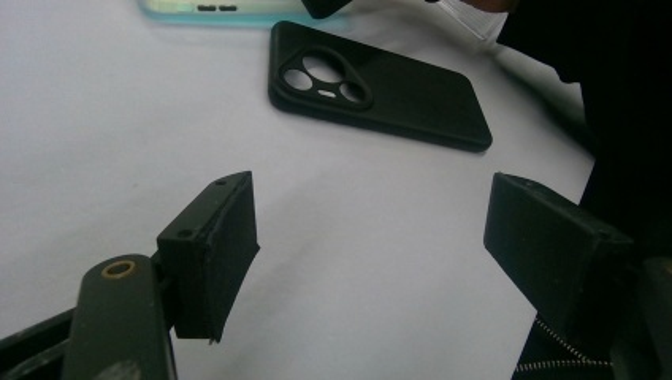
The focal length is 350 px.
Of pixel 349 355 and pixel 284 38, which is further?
pixel 284 38

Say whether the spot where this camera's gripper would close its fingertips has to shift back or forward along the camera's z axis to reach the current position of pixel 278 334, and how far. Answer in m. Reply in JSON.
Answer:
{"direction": "forward", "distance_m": 0.030}

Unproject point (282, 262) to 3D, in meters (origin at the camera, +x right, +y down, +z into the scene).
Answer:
(-0.024, 0.033, 0.158)

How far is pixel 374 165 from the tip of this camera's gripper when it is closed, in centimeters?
10.0

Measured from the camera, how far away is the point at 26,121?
5.80 inches

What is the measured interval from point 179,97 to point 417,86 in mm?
159

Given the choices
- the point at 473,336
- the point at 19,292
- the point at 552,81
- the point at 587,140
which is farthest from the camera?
the point at 552,81

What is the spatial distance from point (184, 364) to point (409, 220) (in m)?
0.130

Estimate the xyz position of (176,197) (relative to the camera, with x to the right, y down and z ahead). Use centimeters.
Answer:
(-7.2, 0.3, 15.5)

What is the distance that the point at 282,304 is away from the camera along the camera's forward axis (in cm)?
14.8

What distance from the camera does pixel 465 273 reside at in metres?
0.194

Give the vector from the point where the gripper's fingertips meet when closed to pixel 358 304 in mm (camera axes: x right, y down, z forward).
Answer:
(1, 52, 49)

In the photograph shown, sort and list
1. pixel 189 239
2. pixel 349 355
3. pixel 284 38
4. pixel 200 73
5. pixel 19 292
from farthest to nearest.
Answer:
1. pixel 284 38
2. pixel 200 73
3. pixel 349 355
4. pixel 19 292
5. pixel 189 239

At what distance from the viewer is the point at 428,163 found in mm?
227

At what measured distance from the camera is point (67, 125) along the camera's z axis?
0.502 ft

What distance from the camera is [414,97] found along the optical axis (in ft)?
0.790

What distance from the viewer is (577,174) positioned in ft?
0.951

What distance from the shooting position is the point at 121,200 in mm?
145

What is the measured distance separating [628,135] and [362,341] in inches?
11.42

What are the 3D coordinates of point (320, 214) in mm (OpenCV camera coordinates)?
(-8, 13, 178)

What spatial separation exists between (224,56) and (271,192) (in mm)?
97

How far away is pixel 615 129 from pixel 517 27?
120 mm

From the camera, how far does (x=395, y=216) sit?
0.195 metres

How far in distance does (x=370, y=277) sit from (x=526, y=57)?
334 mm

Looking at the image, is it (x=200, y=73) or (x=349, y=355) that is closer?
(x=349, y=355)

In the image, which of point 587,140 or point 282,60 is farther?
point 587,140

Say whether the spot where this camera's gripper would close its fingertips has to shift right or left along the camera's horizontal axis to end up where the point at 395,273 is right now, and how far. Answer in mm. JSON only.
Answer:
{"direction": "right", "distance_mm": 21}
